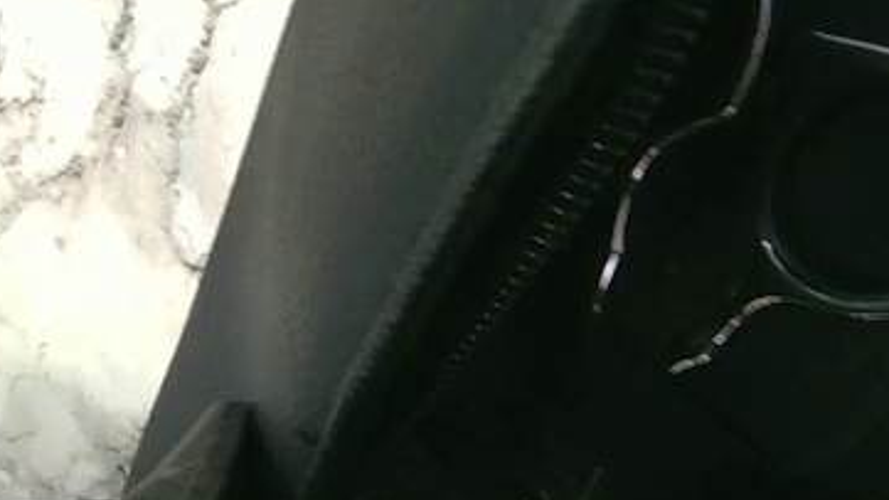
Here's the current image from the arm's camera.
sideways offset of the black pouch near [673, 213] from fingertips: 4.6 centimeters to the right
